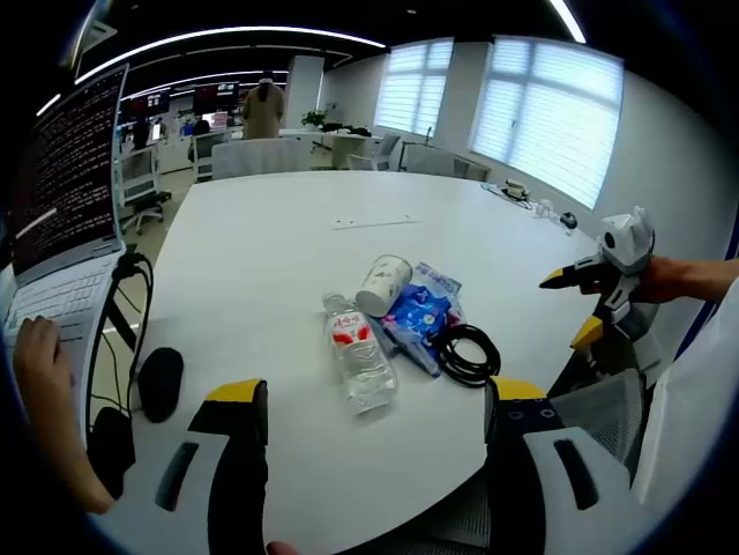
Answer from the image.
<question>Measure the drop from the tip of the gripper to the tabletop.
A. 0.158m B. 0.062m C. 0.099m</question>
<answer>A</answer>
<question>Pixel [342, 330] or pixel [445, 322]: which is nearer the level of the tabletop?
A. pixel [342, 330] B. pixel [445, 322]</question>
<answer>B</answer>
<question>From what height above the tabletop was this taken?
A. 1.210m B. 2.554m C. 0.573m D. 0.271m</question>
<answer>D</answer>
